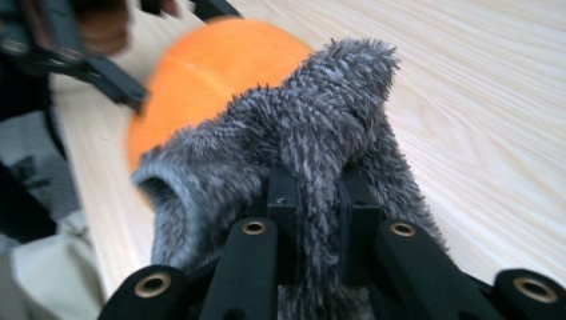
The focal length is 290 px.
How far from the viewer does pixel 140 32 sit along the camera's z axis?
0.36 meters

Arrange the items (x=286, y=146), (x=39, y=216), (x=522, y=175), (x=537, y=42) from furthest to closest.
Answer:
(x=39, y=216)
(x=537, y=42)
(x=522, y=175)
(x=286, y=146)

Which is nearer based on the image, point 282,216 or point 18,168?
point 282,216

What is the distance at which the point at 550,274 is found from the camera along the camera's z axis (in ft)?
0.47

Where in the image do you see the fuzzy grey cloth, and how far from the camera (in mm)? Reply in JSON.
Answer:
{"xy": [303, 143], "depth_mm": 84}

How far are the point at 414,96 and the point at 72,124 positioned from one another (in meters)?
0.30

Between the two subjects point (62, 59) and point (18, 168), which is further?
point (18, 168)

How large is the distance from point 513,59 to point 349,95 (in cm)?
23.2

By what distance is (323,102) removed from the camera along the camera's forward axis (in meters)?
0.09

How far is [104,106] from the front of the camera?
28.1 centimetres

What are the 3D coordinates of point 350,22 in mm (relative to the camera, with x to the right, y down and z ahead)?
(72, -146, 302)

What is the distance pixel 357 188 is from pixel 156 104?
0.365 ft

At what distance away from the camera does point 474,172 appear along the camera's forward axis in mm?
180

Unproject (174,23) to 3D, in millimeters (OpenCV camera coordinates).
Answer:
(-135, -172, 360)

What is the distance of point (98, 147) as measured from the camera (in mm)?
248

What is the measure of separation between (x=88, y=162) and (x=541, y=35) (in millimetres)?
396

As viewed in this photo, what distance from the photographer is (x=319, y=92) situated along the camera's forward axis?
3.40 inches

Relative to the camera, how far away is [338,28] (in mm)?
298
